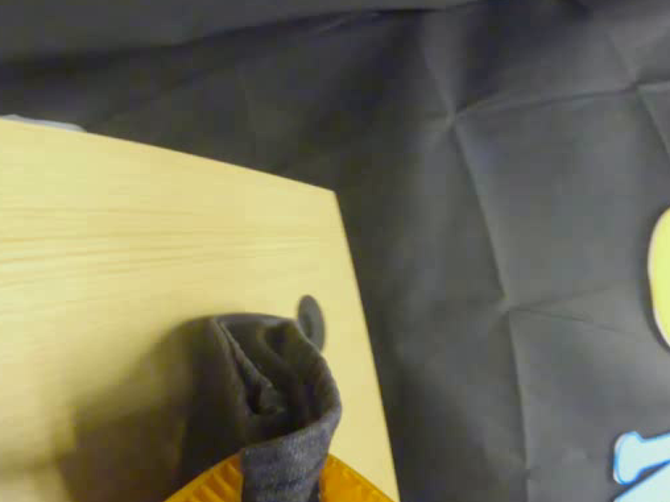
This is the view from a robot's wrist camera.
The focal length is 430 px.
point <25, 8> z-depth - 0.473 m.
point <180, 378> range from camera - 0.224 m.
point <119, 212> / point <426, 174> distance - 0.677 m.
